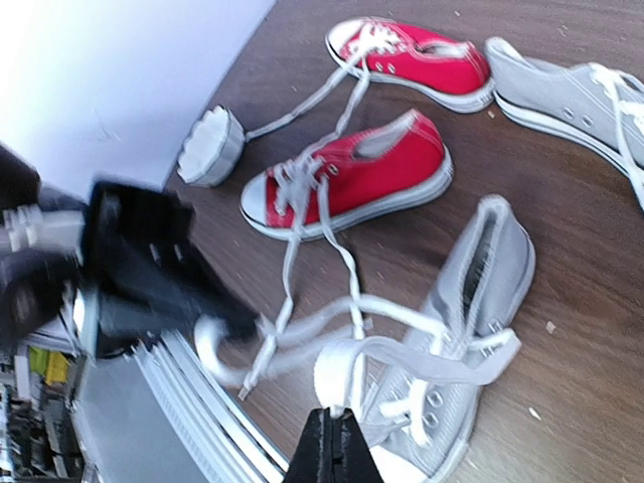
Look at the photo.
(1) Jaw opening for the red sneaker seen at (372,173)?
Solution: Something like 8.2 cm.
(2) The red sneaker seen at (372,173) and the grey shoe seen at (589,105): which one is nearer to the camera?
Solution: It looks like the grey shoe is nearer.
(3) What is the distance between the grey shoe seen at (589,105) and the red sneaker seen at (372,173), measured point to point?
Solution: I'd say 19.9 cm.
